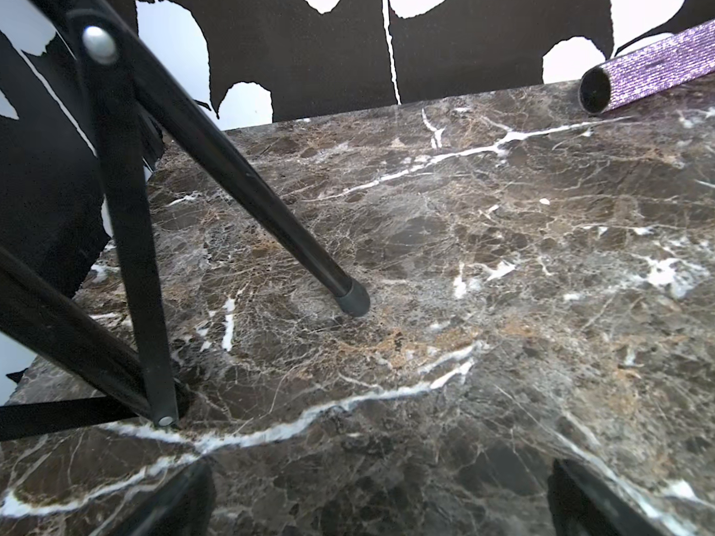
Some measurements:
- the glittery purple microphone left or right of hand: Right.
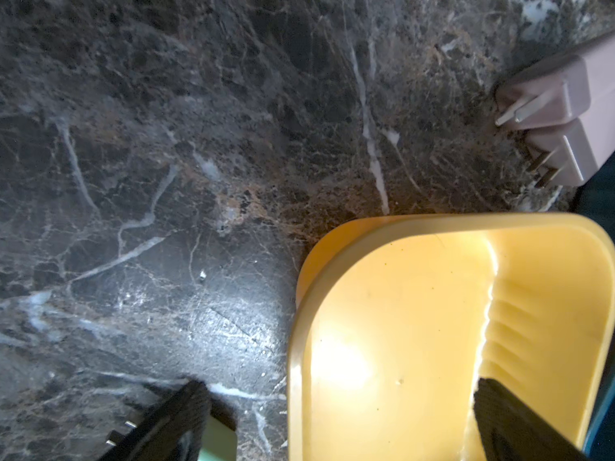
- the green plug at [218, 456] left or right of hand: Left.
